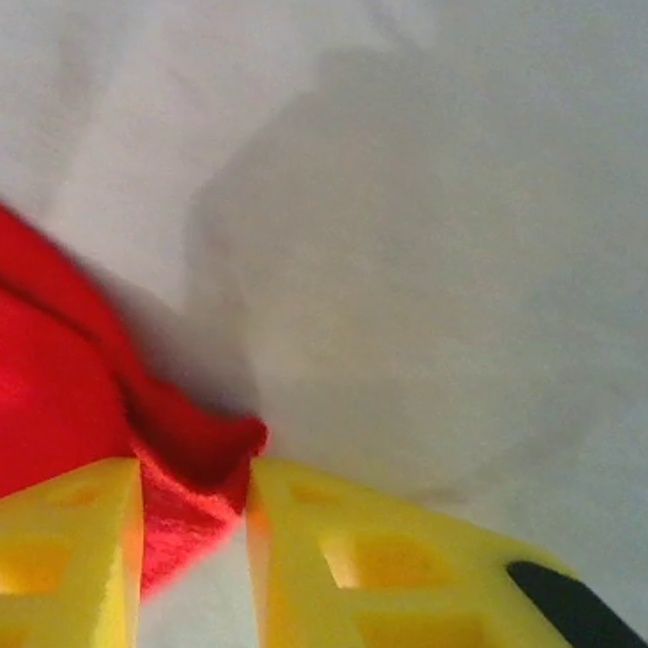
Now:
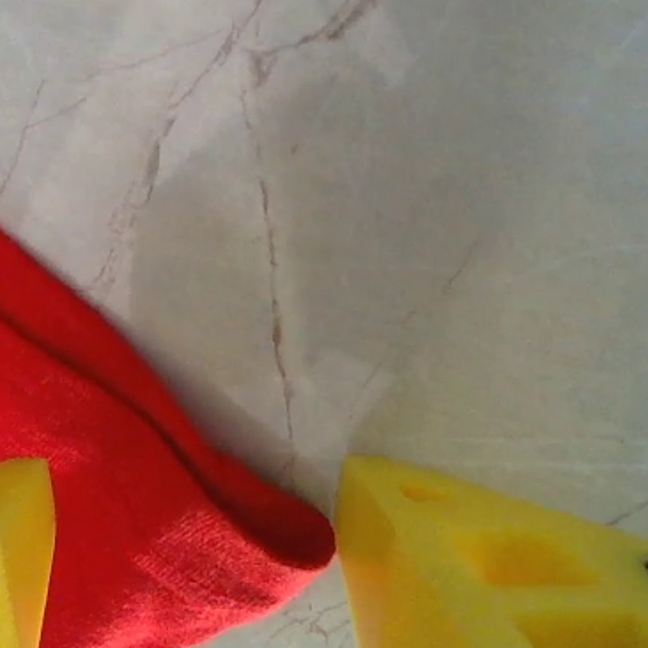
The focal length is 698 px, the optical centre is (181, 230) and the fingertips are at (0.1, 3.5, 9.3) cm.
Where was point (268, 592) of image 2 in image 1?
[219, 518]
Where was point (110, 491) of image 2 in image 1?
[68, 424]
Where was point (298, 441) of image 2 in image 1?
[236, 351]
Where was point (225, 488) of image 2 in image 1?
[166, 417]
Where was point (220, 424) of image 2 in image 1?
[156, 336]
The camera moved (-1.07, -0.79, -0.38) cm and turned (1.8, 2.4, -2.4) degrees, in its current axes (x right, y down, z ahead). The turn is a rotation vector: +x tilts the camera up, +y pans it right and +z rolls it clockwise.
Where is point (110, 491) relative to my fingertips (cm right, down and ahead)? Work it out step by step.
Same point in image 1: (68, 424)
Lens distortion: small
With the camera's turn undone = (68, 424) rotated by (-1.8, -2.4, 2.4) degrees = (28, 444)
Shift in x = 28 − 110 = -82 px
Pixels from centre = 28 − 181 = -153 px
Depth = (focal length × move right − pixels from centre × move ahead) ÷ shift = (698 × (-1.07) − (-153) × (-0.38)) ÷ (-82) = (-746.86 − 58.14) ÷ (-82) = -805 ÷ (-82) = 9.8 cm
Right of the camera = (x − centre x) × depth ÷ focal length = (110 − 181) × 9.8 ÷ 698 = -1.0 cm
Down from the camera = (y − centre y) × depth ÷ focal length = (491 − 230) × 9.8 ÷ 698 = 3.7 cm
Offset = (right, down, depth) − fingertips = (-1.0, 3.7, 9.8) − (0.1, 3.5, 9.3) = (-1.1, 0.2, 0.5) cm
Is that point where the fingertips would close? yes
